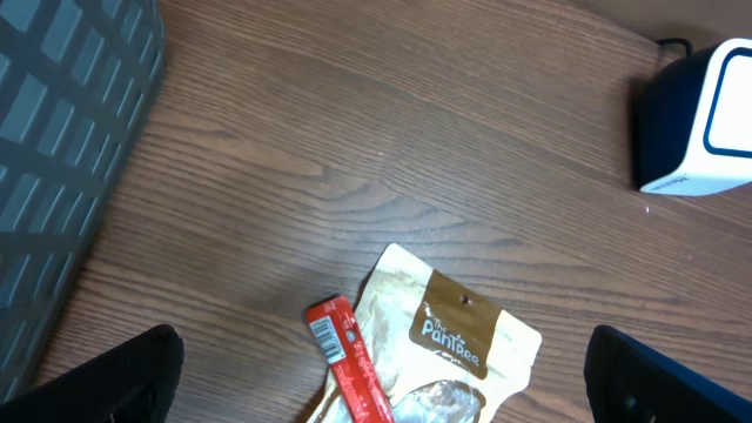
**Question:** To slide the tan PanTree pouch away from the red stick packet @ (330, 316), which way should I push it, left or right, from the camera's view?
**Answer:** right

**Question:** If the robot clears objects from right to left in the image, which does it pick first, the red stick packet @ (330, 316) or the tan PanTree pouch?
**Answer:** the tan PanTree pouch

